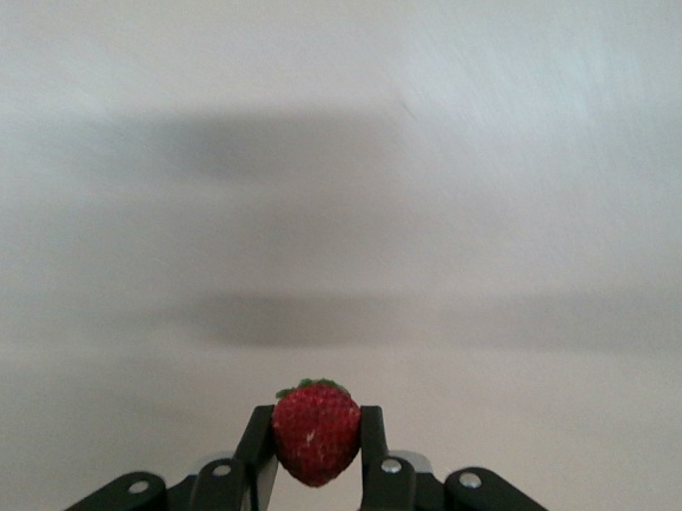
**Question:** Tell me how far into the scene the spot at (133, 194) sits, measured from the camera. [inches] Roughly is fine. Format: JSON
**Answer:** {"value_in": 10}

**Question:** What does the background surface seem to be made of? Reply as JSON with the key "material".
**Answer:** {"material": "metal"}

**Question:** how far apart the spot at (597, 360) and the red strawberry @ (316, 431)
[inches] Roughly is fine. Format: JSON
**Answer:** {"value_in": 7}

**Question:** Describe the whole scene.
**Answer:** At the bottom of the view, two black gripper fingers with silver-coloured fasteners hold a red strawberry with green leaves on top. The rest of the view is a smooth, shiny, pale grey surface with soft, blurry darker bands across it.

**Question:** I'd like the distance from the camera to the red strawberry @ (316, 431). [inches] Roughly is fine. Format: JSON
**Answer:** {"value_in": 6}

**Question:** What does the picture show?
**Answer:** A black robotic gripper holds a red strawberry between its two fingers in front of a plain, pale grey surface.

